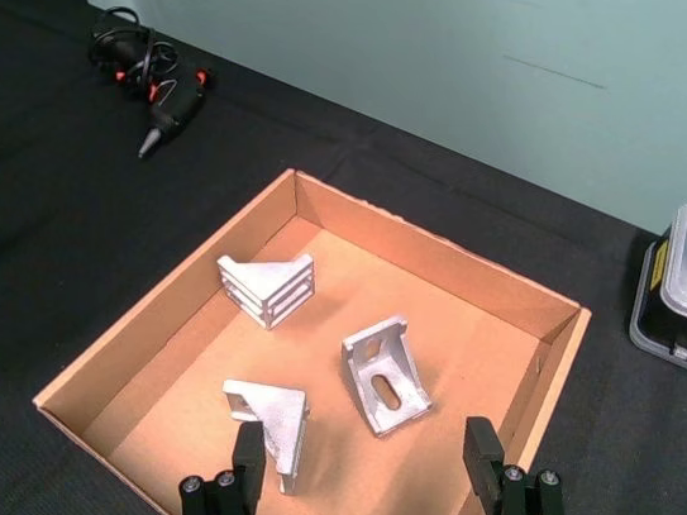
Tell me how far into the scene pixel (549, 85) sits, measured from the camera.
61 centimetres
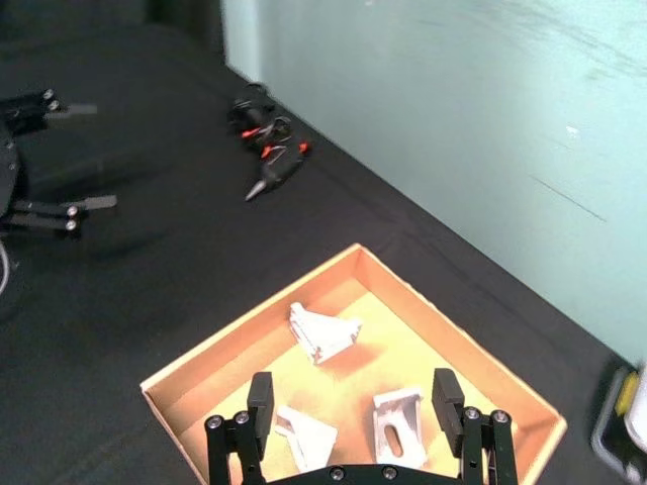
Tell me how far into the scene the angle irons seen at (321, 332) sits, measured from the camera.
29 centimetres
